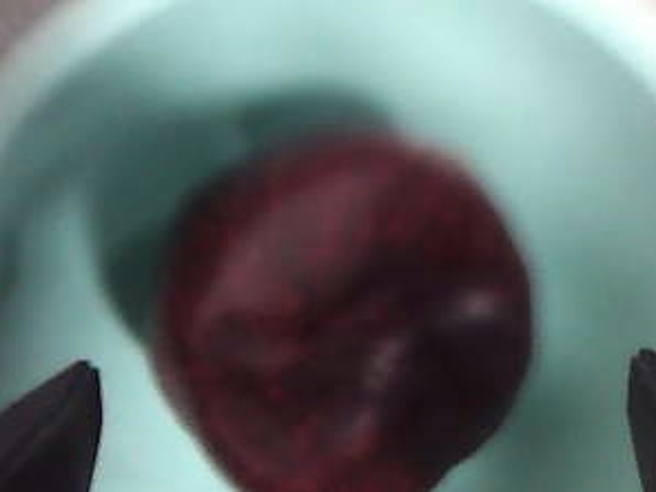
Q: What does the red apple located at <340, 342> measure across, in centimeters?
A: 5.1 centimeters.
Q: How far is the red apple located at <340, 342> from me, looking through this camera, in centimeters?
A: 13.2 centimeters.
